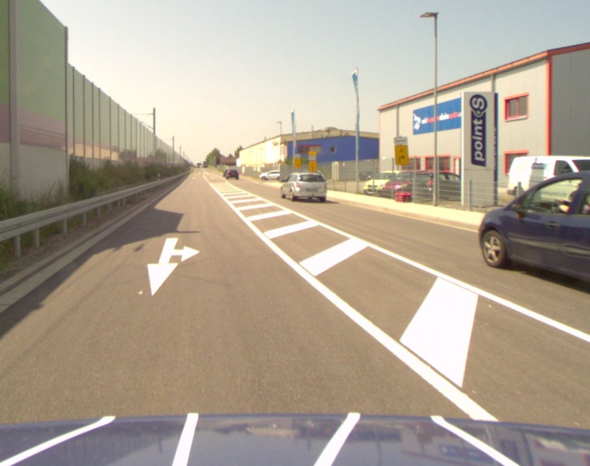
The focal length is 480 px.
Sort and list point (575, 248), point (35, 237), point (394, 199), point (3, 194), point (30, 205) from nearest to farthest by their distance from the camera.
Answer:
point (575, 248) < point (35, 237) < point (3, 194) < point (30, 205) < point (394, 199)

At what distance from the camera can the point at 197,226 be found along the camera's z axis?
13802 mm

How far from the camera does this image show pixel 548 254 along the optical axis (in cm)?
731

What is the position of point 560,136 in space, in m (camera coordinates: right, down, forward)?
(13.03, -5.11, 27.27)

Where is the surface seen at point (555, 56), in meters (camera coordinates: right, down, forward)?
(12.75, -9.08, 26.61)

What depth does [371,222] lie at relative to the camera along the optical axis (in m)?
16.2

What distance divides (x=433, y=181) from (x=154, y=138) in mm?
51935

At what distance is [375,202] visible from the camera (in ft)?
78.7

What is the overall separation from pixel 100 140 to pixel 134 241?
66.1 feet

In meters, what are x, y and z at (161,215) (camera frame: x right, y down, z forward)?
(-5.08, -0.64, 17.25)

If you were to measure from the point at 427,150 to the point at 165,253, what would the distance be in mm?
33792

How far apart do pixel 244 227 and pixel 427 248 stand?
482cm

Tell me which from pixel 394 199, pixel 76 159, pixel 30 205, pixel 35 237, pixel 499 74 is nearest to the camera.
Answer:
pixel 35 237

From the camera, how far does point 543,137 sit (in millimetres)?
27746

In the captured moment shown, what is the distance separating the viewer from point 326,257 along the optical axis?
9297 mm

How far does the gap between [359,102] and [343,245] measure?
22.2 metres

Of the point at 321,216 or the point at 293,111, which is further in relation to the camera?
the point at 293,111

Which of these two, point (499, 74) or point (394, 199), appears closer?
point (394, 199)

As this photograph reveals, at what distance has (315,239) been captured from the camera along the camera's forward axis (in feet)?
38.2

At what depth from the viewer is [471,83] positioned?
110 ft

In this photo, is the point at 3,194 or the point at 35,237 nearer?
the point at 35,237

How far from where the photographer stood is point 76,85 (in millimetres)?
21893

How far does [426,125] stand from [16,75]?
111 ft
